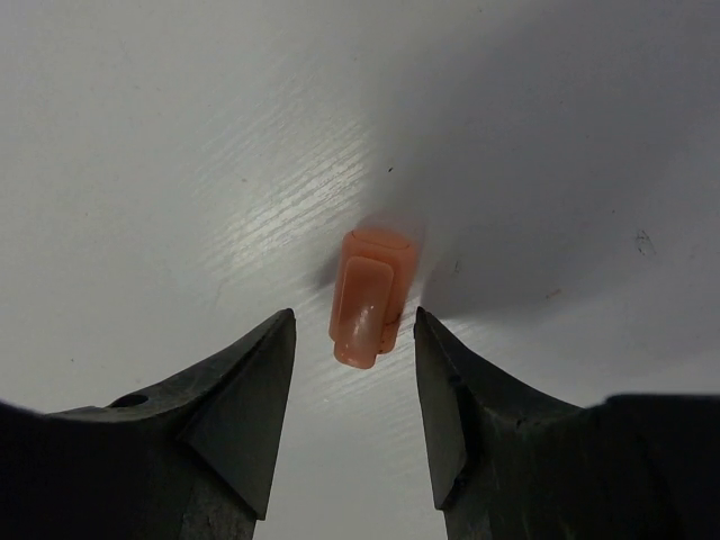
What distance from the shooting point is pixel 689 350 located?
138mm

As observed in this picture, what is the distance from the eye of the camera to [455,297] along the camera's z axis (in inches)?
5.87

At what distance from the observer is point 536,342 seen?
0.149m

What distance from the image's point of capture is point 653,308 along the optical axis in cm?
13.5

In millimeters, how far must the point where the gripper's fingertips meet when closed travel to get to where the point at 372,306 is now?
11

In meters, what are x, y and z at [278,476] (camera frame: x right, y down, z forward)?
(-0.043, 0.100, 0.210)

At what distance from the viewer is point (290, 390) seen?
0.604ft

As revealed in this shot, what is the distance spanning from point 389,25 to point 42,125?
0.130m

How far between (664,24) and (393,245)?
0.089 meters

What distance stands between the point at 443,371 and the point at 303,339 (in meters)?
0.088

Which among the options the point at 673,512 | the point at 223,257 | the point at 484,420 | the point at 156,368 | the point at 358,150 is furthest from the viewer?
the point at 156,368

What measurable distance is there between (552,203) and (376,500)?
0.153 m

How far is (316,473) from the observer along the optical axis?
0.663 feet

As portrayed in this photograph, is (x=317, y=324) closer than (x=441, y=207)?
No

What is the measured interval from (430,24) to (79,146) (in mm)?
129

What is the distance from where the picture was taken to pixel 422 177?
0.134m

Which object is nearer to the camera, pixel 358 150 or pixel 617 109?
pixel 617 109

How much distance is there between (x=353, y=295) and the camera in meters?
0.143

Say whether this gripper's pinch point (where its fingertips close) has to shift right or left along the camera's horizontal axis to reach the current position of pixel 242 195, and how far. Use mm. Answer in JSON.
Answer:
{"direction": "left", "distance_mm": 38}

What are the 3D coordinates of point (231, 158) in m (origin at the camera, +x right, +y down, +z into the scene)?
(-0.046, -0.036, 0.146)

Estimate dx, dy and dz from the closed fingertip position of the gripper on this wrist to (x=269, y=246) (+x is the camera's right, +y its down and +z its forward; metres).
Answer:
(-0.030, -0.026, 0.008)

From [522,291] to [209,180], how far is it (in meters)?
0.111

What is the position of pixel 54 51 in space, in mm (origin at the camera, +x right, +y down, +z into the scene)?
(-104, -72, 144)

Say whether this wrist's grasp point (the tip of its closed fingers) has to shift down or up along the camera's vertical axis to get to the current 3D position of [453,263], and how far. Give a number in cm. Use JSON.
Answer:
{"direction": "up", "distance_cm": 2.0}

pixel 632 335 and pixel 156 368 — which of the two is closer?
pixel 632 335

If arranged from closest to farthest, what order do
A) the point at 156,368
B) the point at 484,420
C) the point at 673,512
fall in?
the point at 673,512 < the point at 484,420 < the point at 156,368

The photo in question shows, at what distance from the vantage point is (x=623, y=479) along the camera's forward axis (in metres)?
0.034
